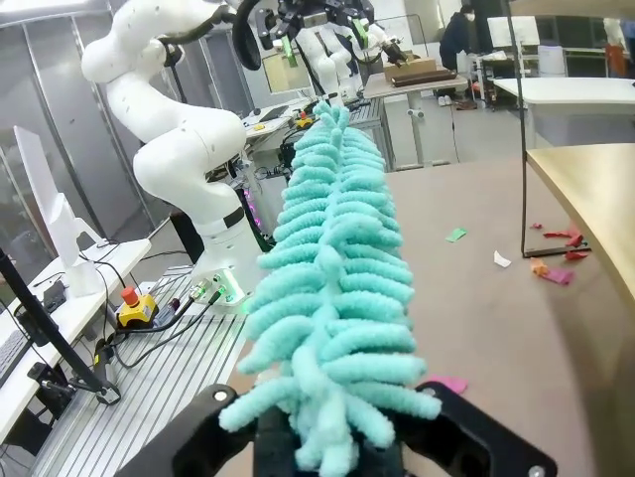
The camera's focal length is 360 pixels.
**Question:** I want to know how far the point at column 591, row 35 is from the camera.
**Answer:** 12.9 feet.

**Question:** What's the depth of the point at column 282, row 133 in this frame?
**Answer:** 7.2 feet.

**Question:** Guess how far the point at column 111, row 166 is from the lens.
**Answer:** 11.0 feet.

